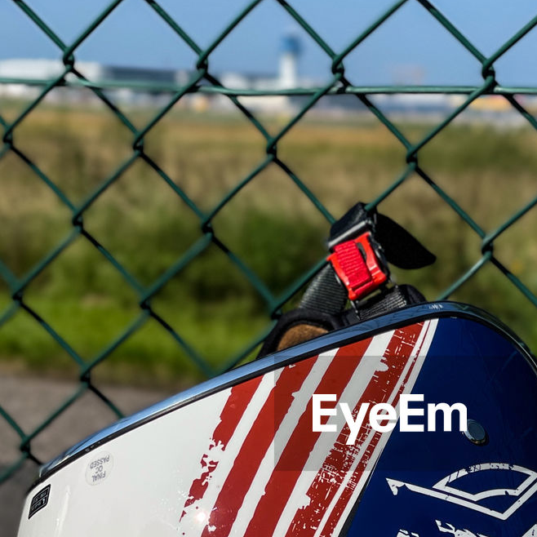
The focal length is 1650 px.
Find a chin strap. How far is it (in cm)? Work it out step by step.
Position in the image: (353, 278)
Opposite edges: (259, 353), (406, 230)
Span in the image = √((406 - 259)² + (353 - 230)²) = 192 px
Actual span ≈ 9.0 cm
Depth = focal length × actual span / span in the image = 1650 × 9.0 / 192 = 77.3 cm
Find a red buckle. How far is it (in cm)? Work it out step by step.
Position in the image: (357, 266)
Opposite edges: (346, 240), (369, 292)
Span in the image = √((369 - 346)² + (292 - 240)²) = 57 px
Actual span ≈ 2.6 cm
Depth = focal length × actual span / span in the image = 1650 × 2.6 / 57 = 75.3 cm
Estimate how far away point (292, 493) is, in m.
0.68
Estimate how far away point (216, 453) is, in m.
0.68
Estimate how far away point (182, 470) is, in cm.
68.3
